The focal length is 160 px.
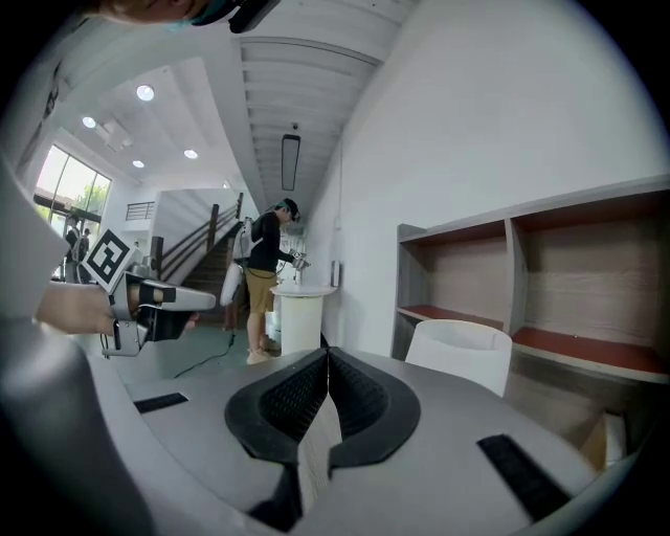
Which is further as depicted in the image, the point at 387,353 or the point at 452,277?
the point at 387,353

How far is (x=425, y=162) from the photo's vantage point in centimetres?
51.1

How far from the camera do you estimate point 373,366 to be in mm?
76

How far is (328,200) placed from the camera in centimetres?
208.4

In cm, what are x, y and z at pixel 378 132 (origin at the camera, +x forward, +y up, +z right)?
(84.1, 88.2, 28.9)

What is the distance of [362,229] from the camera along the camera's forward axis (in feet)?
3.421

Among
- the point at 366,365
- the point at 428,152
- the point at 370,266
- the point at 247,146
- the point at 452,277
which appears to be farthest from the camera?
the point at 247,146

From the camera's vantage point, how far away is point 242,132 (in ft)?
4.560

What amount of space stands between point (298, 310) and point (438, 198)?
0.951 meters

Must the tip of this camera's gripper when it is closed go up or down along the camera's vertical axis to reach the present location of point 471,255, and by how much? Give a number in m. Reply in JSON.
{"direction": "up", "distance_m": 0.081}

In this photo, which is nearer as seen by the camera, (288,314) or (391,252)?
(391,252)

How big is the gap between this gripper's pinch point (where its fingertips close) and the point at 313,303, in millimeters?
953

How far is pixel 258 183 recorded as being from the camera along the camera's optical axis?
2.644 meters

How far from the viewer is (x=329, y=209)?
198.0 centimetres

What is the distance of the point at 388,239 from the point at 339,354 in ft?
2.433

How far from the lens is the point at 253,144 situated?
1751 mm

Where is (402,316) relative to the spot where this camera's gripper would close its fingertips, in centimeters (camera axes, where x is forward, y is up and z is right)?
(36.6, -11.0, 22.5)

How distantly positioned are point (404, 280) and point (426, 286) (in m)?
0.105

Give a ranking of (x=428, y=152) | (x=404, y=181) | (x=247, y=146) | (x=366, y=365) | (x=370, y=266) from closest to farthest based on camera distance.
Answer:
1. (x=366, y=365)
2. (x=428, y=152)
3. (x=404, y=181)
4. (x=370, y=266)
5. (x=247, y=146)

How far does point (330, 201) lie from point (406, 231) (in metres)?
1.646

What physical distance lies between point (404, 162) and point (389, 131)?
1.007ft

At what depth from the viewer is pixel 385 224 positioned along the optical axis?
785mm

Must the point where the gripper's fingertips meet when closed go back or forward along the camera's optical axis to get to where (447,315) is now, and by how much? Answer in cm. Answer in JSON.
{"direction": "forward", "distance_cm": 25.4}

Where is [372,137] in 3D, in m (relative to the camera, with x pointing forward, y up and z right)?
(0.922, 0.908, 0.265)

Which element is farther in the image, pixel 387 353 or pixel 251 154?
pixel 251 154

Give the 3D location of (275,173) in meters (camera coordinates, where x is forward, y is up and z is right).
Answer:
(2.475, 1.646, -1.041)

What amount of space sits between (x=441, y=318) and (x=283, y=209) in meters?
1.543
